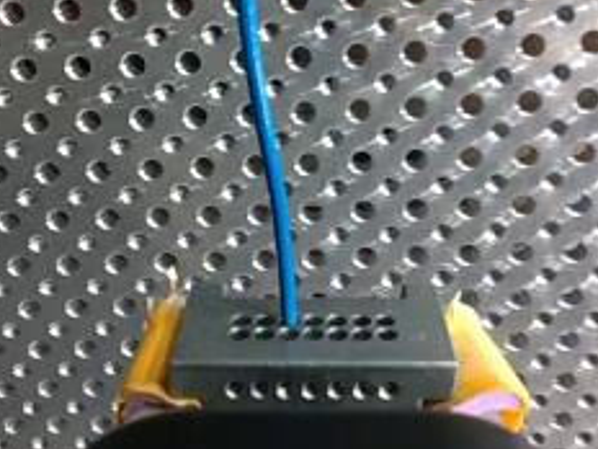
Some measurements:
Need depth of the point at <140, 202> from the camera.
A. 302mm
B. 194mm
A
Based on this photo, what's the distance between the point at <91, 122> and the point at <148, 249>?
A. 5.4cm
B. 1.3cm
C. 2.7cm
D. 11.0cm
A
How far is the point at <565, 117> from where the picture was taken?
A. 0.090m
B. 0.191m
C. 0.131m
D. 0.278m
D
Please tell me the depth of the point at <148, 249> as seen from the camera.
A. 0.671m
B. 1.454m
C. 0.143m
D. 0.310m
D
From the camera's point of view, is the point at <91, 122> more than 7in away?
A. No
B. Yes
B
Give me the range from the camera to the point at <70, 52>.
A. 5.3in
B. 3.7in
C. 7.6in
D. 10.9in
D
